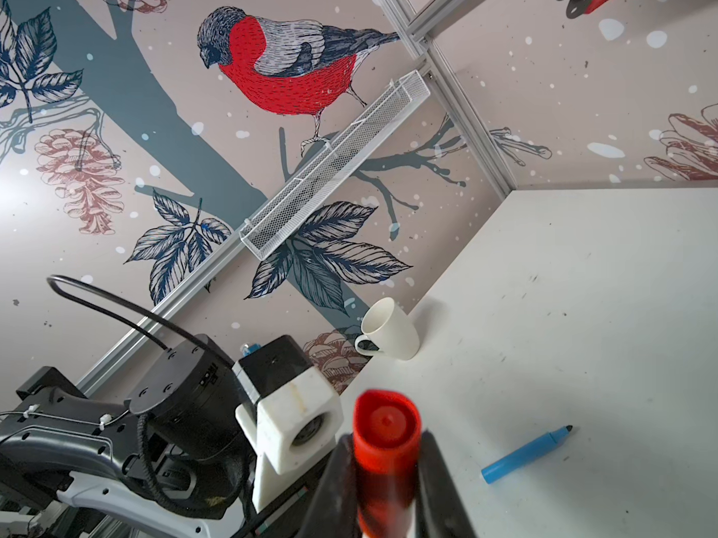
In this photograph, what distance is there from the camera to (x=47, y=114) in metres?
0.583

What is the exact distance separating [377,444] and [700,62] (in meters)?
0.624

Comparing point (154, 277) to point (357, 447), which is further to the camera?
point (154, 277)

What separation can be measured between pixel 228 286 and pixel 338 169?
0.309 metres

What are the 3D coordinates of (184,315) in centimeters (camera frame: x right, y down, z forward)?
(-33.4, 8.3, 70.3)

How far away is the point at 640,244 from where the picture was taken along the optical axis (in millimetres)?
477

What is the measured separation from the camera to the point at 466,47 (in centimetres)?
67.4

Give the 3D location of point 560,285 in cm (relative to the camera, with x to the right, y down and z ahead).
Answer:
(32.6, 2.4, 53.4)

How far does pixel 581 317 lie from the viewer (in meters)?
0.471

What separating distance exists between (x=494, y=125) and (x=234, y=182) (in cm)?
58.2

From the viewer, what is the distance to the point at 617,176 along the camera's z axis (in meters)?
0.610

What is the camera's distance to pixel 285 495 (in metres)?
0.203

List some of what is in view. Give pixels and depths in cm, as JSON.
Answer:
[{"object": "blue pen", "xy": [526, 455], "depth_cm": 39.9}, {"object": "red cap", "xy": [385, 456], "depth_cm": 7.0}]

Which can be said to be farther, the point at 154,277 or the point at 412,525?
the point at 154,277

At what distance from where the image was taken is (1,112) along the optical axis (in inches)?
22.30

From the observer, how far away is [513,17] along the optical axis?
1.822 ft

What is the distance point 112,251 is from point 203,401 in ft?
1.799

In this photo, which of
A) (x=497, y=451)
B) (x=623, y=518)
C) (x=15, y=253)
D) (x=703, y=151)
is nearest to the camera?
(x=623, y=518)
